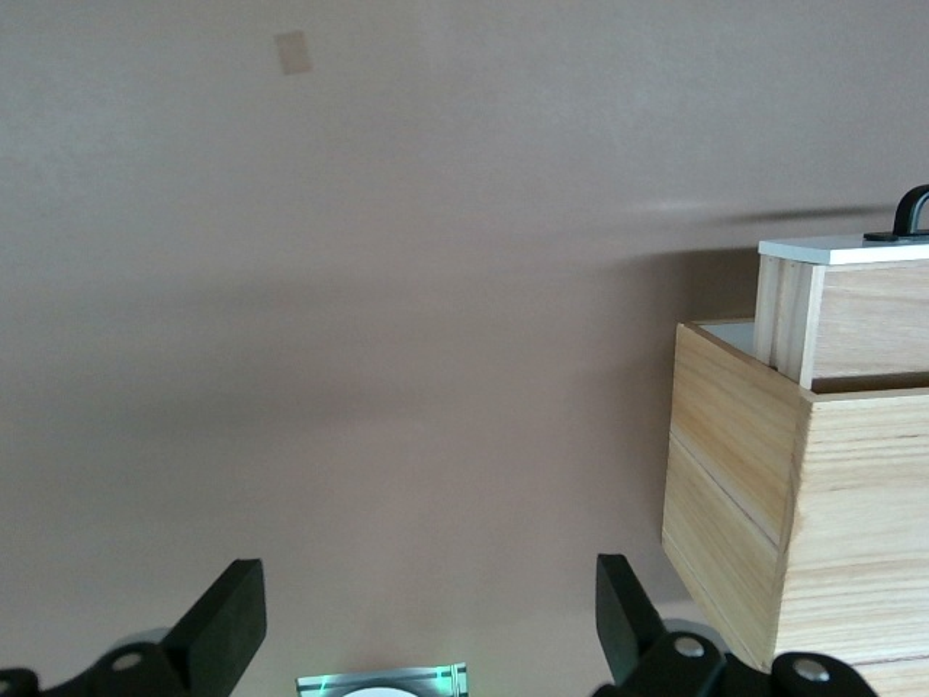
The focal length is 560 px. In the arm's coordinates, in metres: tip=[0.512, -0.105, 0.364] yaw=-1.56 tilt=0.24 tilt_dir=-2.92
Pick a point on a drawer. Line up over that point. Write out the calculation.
Drawer: pixel (855, 312)
Where the gripper would land: (435, 294)
Gap right in the image ≈ 0.312 m
Gap up in the image ≈ 0.003 m
Image right, in the arm's axes = (cos(yaw), sin(yaw)) = (cos(-1.56), sin(-1.56)) = (0.011, -1.000)
Image up, in the arm's axes = (-sin(yaw), cos(yaw)) = (1.000, 0.011)
Move = gap right × image right + gap up × image up = 0.312 × (0.011, -1.000) + 0.003 × (1.000, 0.011) = (0.006, -0.312) m
Goal = tip + move = (0.512, -0.105) + (0.006, -0.312) = (0.518, -0.417) m
Distance to move = √(0.006² + (-0.312)²) = 0.312 m
Already lined up (within 0.02 m)? 0.312 ≥ 0.02, so no
